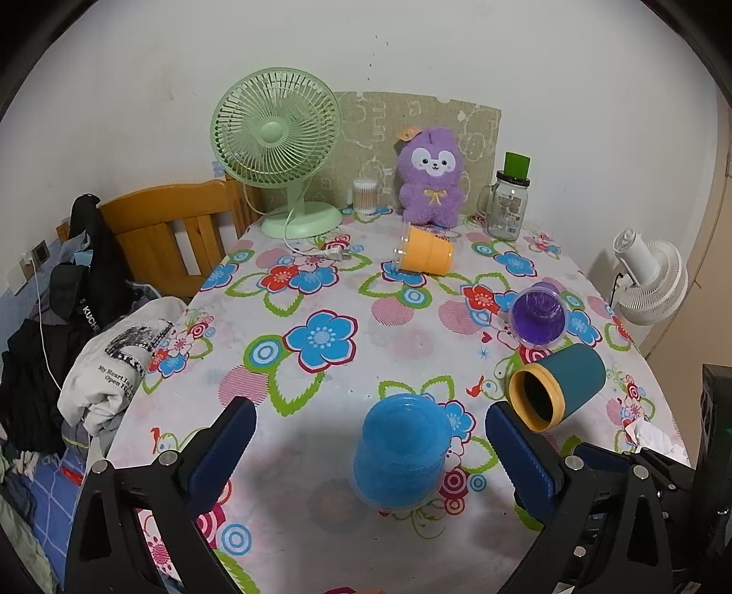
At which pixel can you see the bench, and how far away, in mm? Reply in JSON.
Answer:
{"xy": [320, 401], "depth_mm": 257}

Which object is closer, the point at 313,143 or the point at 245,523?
the point at 245,523

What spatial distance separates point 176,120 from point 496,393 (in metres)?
0.863

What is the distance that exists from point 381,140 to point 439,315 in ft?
1.441

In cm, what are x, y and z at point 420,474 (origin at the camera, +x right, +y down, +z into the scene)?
(3.0, 9.1, 14.3)

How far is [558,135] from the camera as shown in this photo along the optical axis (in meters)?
0.470

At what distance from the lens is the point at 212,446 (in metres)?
0.074

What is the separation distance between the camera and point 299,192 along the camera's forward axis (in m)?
0.516

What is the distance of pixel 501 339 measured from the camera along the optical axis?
31.8 cm

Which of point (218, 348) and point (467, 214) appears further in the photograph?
point (467, 214)

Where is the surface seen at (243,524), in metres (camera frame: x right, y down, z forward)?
(-0.099, 0.163, 0.162)

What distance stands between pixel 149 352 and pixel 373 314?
0.436 meters

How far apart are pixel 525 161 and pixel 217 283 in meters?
0.603

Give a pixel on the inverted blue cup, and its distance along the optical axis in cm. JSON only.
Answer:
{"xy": [400, 450], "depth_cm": 14.5}

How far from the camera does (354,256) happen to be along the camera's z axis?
1.507 feet

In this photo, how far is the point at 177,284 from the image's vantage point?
2.453ft

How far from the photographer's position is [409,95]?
46.1 cm

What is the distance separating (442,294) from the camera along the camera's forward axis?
38.3 centimetres

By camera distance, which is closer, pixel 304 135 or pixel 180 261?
pixel 304 135
